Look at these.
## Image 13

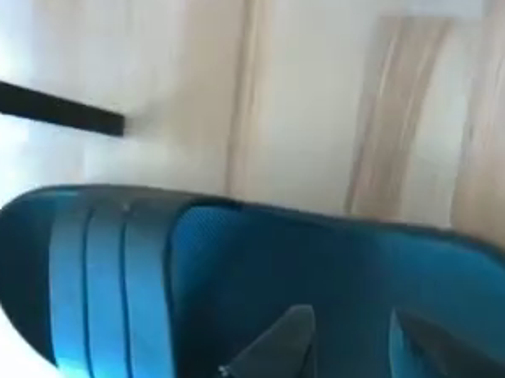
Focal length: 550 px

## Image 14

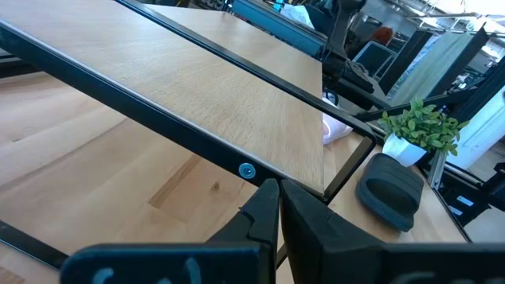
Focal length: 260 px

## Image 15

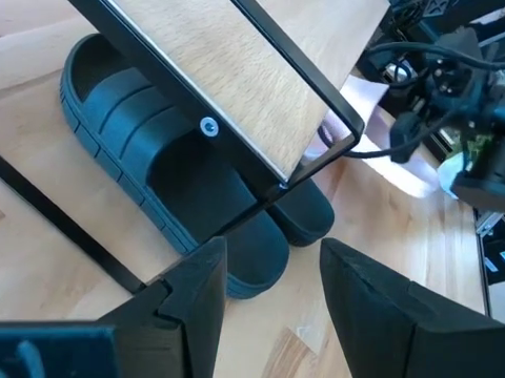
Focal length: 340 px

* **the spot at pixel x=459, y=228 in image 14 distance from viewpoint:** 53 centimeters
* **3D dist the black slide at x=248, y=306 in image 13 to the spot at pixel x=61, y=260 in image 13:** 8 centimeters
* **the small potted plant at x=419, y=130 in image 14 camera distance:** 61 centimeters
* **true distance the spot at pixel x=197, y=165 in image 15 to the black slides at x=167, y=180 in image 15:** 3 centimeters
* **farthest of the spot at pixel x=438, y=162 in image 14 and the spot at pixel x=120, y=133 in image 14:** the spot at pixel x=438, y=162 in image 14
